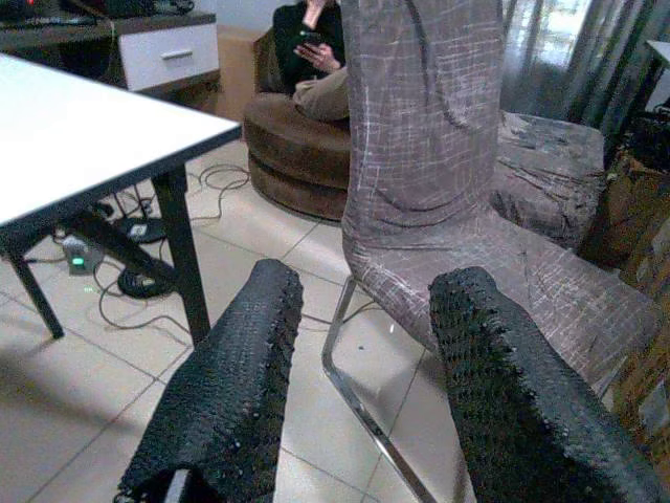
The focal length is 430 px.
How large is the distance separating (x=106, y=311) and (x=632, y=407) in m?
1.25

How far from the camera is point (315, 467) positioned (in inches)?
33.24

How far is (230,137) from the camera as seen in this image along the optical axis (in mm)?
481

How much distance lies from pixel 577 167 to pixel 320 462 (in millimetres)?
958

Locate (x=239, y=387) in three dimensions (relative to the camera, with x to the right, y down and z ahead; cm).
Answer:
(-1.3, 2.0, 6.0)

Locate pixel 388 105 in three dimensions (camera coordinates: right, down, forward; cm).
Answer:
(8.8, -22.9, 69.5)

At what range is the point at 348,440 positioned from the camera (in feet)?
2.92

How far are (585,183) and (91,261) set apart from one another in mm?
1358

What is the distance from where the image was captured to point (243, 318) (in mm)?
73

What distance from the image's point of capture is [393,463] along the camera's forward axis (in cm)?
85.3

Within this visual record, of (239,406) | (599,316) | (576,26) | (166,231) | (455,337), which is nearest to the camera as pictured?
(239,406)

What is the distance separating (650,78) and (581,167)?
1.998ft

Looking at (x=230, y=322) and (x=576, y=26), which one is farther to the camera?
(x=576, y=26)

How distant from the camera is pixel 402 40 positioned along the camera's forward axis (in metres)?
0.68

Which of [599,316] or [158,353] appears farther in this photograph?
[158,353]

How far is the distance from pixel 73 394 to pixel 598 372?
3.314 ft

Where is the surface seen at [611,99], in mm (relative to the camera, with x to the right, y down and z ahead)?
(1026, -543, 1576)

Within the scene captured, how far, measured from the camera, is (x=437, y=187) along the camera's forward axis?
80.9cm

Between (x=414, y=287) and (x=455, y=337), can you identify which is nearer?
(x=455, y=337)

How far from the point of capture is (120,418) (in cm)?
89.2

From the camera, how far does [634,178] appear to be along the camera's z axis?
1245 millimetres

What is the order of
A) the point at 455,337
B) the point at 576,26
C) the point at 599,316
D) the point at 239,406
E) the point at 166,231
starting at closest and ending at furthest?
the point at 239,406
the point at 455,337
the point at 166,231
the point at 599,316
the point at 576,26

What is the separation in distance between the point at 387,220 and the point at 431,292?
0.66m
